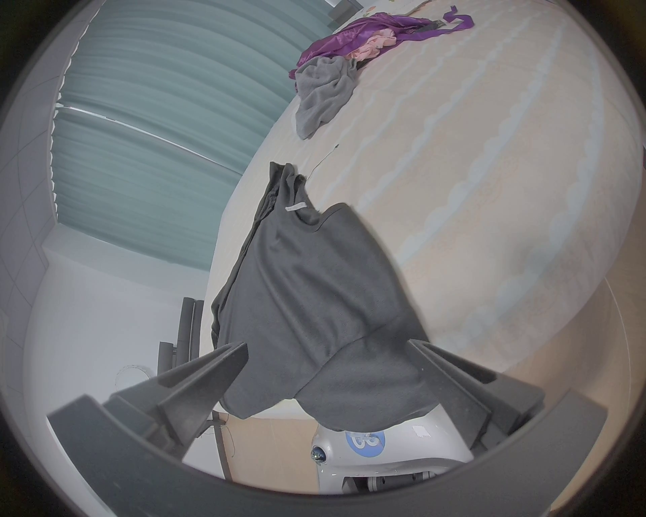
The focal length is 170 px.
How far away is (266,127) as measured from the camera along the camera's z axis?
1.244 metres

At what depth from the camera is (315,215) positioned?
24.0cm

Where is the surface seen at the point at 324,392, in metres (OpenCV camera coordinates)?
(0.002, 0.133, 0.146)

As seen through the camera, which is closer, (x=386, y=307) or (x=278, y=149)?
(x=386, y=307)

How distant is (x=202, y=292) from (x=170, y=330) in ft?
2.253

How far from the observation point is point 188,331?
5.627 ft

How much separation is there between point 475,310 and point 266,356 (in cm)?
26.6

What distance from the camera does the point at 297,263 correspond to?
9.53 inches

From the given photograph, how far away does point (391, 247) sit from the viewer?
148mm

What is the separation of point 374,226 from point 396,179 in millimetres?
56

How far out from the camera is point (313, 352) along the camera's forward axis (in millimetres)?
168

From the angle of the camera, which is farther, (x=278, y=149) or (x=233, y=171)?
(x=233, y=171)

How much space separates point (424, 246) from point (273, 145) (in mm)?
821

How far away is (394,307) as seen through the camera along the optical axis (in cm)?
12.5

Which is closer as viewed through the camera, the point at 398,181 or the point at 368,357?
the point at 368,357

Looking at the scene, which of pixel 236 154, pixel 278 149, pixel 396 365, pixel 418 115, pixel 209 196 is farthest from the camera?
pixel 209 196

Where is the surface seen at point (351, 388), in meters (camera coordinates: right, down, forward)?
(0.026, 0.114, 0.128)

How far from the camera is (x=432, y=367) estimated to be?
6.2 cm

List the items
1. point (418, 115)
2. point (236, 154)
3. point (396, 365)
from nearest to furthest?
point (396, 365) → point (418, 115) → point (236, 154)

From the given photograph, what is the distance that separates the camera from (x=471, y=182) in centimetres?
10.4

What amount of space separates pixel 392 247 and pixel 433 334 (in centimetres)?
7.8

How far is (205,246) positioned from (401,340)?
2.558 m

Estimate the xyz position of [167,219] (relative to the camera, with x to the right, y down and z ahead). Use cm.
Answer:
(-180.4, -44.9, 158.6)
